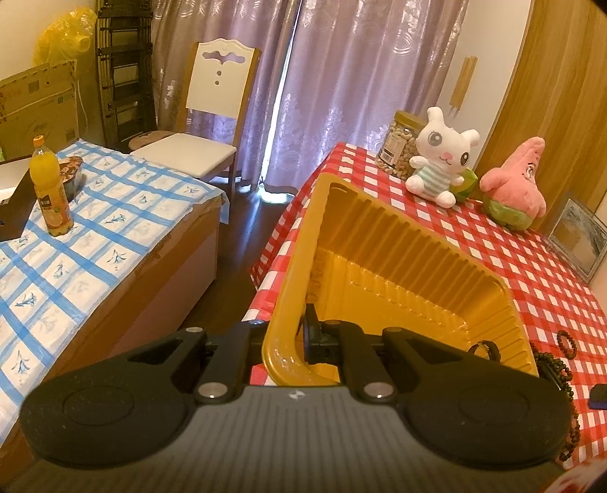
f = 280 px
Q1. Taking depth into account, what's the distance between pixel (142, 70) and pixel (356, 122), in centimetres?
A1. approx. 149.4 cm

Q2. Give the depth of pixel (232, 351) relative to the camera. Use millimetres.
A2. approx. 78 mm

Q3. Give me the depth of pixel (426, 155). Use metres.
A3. approx. 0.492 m

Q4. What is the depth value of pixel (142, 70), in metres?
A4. approx. 1.482 m

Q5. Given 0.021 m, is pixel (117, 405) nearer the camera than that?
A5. no

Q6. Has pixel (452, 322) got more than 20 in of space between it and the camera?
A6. no

